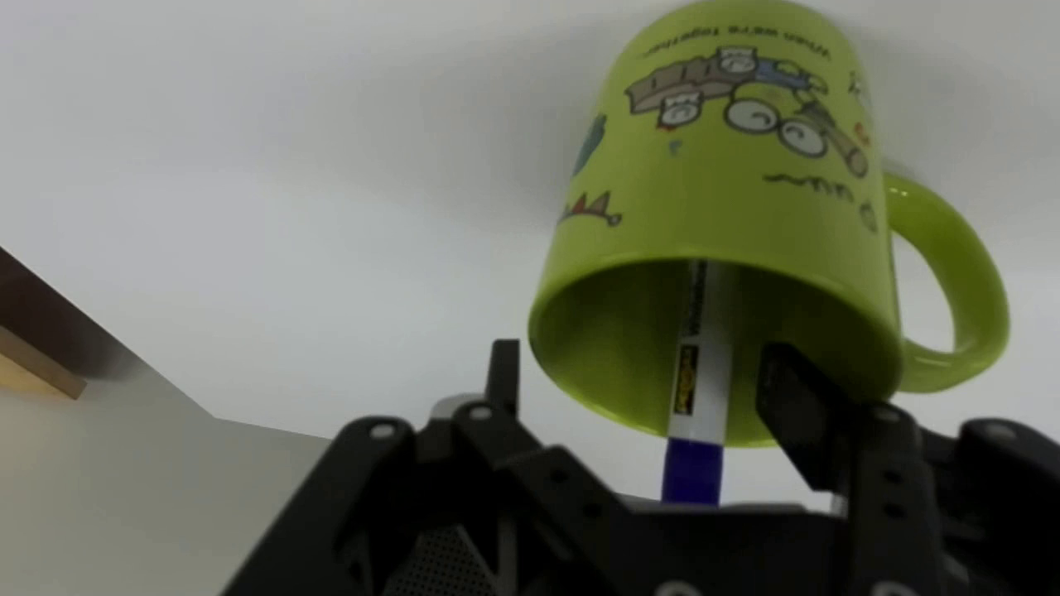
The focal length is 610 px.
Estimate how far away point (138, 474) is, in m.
0.884
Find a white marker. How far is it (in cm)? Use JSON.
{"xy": [709, 372], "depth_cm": 16.1}
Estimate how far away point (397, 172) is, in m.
0.261
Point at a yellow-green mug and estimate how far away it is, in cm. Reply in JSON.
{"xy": [729, 166], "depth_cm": 12.2}
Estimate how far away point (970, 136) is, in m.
0.185
